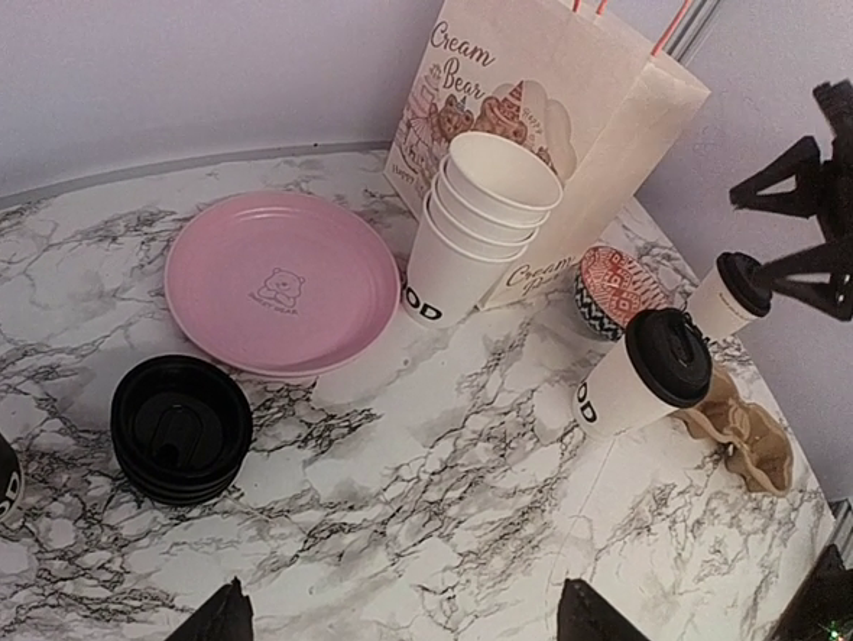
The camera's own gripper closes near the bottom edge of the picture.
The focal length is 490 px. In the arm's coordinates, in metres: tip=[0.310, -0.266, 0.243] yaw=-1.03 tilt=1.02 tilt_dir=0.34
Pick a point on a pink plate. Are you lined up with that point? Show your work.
Pink plate: pixel (282, 285)
Going straight down, the gripper lands at: (299, 621)
Gap right in the picture ~ -0.036 m
Gap up in the picture ~ 0.267 m
Picture right, in the arm's axes = (cos(yaw), sin(yaw)) = (cos(-1.03), sin(-1.03)) = (0.515, -0.857)
Picture up, in the arm's axes = (-sin(yaw), cos(yaw)) = (0.857, 0.515)
Move = gap right * picture right + gap up * picture up = -0.036 * (0.515, -0.857) + 0.267 * (0.857, 0.515) = (0.210, 0.168) m
Goal = tip + move = (0.310, -0.266) + (0.210, 0.168) = (0.520, -0.098) m
Distance to move = sqrt(0.210**2 + 0.168**2) = 0.269 m
Lined up (within 0.02 m)? 0.269 >= 0.02, so no
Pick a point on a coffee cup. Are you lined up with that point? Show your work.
Coffee cup: pixel (655, 372)
Going straight down, the gripper lands at: (299, 621)
Gap right in the picture ~ 0.236 m
Gap up in the picture ~ 0.159 m
Picture right, in the arm's axes = (cos(yaw), sin(yaw)) = (cos(-1.03), sin(-1.03)) = (0.515, -0.857)
Picture up, in the arm's axes = (-sin(yaw), cos(yaw)) = (0.857, 0.515)
Move = gap right * picture right + gap up * picture up = 0.236 * (0.515, -0.857) + 0.159 * (0.857, 0.515) = (0.258, -0.120) m
Goal = tip + move = (0.310, -0.266) + (0.258, -0.120) = (0.568, -0.386) m
Distance to move = sqrt(0.258**2 + (-0.120)**2) = 0.285 m
Lined up (within 0.02 m)? 0.285 >= 0.02, so no
